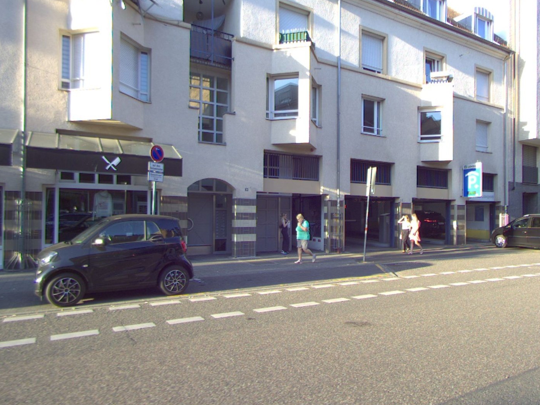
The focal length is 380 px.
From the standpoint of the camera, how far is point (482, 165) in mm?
20025

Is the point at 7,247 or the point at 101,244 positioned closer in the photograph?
the point at 101,244

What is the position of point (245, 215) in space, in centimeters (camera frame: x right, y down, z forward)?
(-88, 46, 1353)

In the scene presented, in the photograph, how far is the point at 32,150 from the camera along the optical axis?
9621 millimetres

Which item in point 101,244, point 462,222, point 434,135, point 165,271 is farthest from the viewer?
point 462,222

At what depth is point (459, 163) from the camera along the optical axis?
751 inches

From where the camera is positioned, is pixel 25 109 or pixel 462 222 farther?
pixel 462 222

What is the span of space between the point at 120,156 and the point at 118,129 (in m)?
1.60

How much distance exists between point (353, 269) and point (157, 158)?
6.09m

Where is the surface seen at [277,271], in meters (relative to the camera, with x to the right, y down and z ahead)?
(0.22, 1.78, 10.14)

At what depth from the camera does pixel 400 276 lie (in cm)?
940

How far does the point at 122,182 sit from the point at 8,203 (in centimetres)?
286

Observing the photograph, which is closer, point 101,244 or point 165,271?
point 101,244

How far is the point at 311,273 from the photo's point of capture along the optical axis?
32.6 feet

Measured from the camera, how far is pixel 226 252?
14165 mm

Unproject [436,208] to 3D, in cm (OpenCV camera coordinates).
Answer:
(1118, 42, 2480)

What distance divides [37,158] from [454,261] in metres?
12.4

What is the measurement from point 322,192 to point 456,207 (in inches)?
323

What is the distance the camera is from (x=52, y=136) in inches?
434

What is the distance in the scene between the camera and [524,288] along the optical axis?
7.33 metres

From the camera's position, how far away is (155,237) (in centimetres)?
755

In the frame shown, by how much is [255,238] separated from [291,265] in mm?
4129

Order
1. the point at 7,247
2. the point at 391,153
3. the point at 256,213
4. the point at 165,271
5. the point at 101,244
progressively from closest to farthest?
the point at 101,244
the point at 165,271
the point at 7,247
the point at 256,213
the point at 391,153
